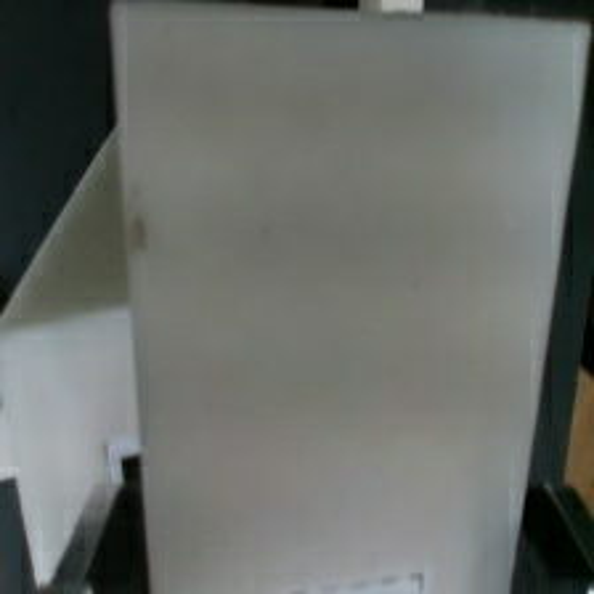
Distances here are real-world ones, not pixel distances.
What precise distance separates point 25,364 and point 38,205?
0.132m

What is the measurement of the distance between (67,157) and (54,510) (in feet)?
0.431

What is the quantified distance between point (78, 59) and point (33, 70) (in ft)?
0.064

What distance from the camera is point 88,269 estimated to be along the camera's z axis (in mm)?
105

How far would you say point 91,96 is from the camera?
197 mm

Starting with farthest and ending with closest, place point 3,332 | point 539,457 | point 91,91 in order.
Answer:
point 539,457 > point 91,91 > point 3,332

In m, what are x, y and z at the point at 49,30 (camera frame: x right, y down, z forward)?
(-0.113, -0.066, 0.188)

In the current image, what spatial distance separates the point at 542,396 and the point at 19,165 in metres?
0.328

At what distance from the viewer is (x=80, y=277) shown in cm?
10.3

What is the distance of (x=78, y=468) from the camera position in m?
0.098

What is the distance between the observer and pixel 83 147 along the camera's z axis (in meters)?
0.201

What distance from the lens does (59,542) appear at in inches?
3.97

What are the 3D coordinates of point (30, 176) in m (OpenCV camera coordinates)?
(-0.128, -0.031, 0.198)

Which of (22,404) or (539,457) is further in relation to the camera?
(539,457)

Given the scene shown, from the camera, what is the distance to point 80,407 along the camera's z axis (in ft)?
0.314

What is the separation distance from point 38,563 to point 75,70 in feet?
0.450

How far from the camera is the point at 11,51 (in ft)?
0.612

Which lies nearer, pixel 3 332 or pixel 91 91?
pixel 3 332

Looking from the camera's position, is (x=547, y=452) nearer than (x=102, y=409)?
No

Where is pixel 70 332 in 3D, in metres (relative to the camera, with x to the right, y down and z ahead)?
(-0.051, 0.005, 0.093)

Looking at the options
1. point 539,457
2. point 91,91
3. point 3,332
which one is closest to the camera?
point 3,332

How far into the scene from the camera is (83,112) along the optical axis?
0.198 m
